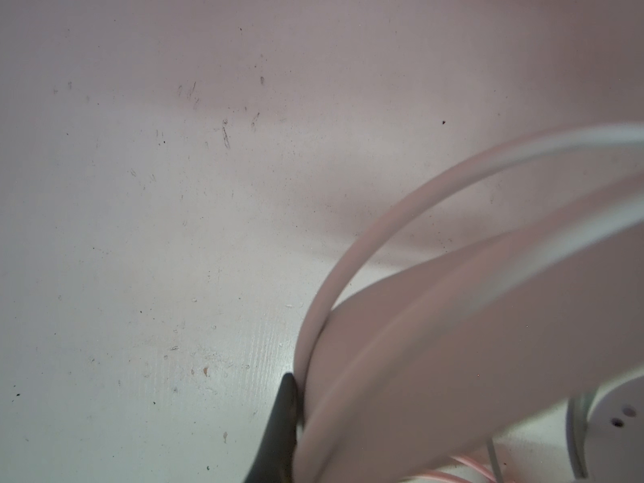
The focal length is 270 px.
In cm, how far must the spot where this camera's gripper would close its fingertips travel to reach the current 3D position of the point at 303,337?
1.8

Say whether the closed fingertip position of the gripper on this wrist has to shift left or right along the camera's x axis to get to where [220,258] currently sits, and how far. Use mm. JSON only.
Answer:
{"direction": "left", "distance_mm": 82}

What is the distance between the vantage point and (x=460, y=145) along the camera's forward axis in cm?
23.2

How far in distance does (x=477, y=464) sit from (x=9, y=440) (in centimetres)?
45.2

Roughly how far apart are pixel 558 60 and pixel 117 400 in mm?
471

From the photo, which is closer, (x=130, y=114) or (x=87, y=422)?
(x=130, y=114)

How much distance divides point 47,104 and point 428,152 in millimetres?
327

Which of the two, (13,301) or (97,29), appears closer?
(97,29)

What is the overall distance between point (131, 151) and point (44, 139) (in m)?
0.077

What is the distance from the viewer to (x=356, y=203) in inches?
9.19

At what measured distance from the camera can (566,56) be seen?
22.8 centimetres

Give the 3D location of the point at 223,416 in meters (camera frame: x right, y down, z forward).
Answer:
(-0.093, 0.154, 0.251)

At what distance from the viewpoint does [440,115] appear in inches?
9.00

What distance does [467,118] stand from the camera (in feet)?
0.754

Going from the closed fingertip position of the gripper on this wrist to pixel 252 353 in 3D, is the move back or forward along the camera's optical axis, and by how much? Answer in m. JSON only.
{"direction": "forward", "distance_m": 0.150}

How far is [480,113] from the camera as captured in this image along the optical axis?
0.754 ft

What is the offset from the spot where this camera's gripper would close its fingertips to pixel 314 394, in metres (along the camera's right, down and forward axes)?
(0.006, -0.008, -0.016)

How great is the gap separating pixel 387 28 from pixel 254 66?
11.0 cm

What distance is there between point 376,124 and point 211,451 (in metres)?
0.318

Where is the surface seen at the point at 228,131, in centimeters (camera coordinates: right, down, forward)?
(-8.0, -8.7, 22.2)

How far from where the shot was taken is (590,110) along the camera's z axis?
0.234 m

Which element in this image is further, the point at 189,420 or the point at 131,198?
the point at 189,420

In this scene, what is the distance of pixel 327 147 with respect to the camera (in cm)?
22.7

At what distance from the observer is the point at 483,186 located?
0.237 m

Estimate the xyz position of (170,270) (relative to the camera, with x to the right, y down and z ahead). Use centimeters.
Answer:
(-13.7, 2.4, 23.3)
